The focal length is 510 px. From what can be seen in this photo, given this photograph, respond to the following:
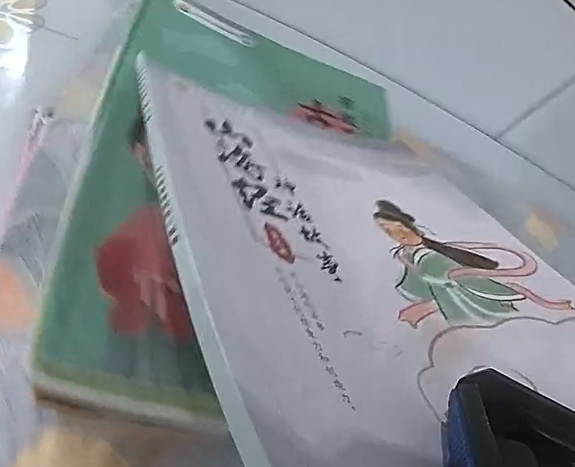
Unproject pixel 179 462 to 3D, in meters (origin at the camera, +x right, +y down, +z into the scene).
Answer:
(-0.052, 0.100, 0.209)

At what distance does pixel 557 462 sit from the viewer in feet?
0.326

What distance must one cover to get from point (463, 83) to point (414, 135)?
8.6 cm

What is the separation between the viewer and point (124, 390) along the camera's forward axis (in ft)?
0.498

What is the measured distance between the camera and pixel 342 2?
397 millimetres

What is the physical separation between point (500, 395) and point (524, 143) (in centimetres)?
47.9

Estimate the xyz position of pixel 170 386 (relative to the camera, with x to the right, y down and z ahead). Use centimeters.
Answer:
(-4.0, 4.9, 15.9)

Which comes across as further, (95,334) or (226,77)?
(226,77)

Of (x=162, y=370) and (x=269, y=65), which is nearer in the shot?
(x=162, y=370)

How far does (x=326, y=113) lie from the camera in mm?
280

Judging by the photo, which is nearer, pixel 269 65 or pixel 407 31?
pixel 269 65

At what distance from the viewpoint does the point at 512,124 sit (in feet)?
1.630

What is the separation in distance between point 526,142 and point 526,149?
0.035ft

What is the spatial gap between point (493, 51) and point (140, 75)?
34.1 centimetres

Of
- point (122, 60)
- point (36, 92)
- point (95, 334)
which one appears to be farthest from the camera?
point (36, 92)

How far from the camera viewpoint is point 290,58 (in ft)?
0.957

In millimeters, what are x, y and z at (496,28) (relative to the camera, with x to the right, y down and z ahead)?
(177, -187, 398)

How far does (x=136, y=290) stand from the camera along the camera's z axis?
16.8 cm

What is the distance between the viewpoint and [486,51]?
421 millimetres

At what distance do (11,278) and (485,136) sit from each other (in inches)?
18.46

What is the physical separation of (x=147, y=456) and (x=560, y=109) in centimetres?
49.5

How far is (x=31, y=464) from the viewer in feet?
0.585

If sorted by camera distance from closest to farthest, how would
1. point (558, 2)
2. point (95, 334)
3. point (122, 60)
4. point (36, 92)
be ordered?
1. point (95, 334)
2. point (122, 60)
3. point (36, 92)
4. point (558, 2)
